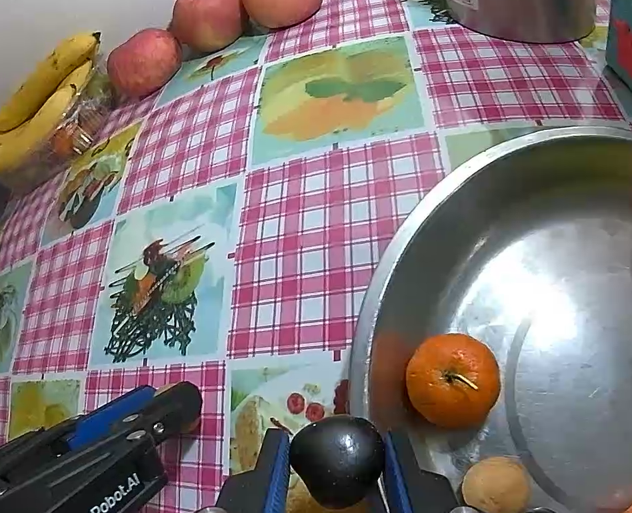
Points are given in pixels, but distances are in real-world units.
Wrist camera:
* **Euclidean the point at <545, 136>–the point at <426, 1>:** 222 mm.
* **the point at <426, 1>/the point at <449, 440> farther from lens:** The point at <426, 1>.
* **the point at <545, 136>/the point at <312, 443> closer to camera:** The point at <312, 443>.
* **less depth (the point at <311, 419> vs the point at <111, 99>):** The point at <311, 419>.
* **the point at <463, 133> camera range:** 218 mm.
